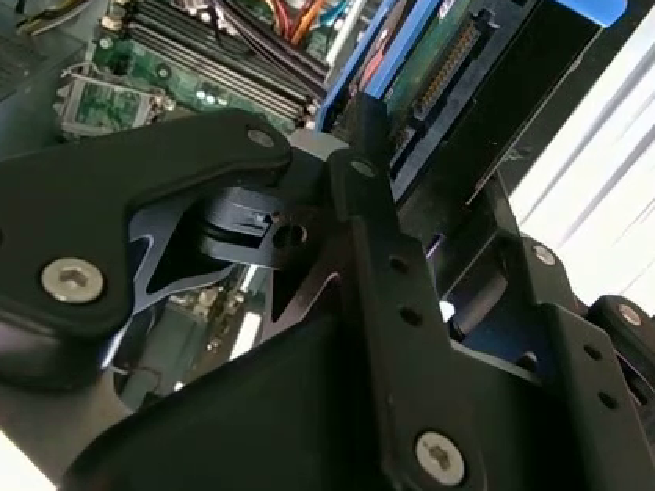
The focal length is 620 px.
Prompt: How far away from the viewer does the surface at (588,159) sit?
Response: Around 0.451 m

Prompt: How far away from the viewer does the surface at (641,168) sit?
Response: Around 0.450 m

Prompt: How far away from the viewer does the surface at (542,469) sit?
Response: Around 0.078 m

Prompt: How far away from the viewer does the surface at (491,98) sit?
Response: Around 0.127 m

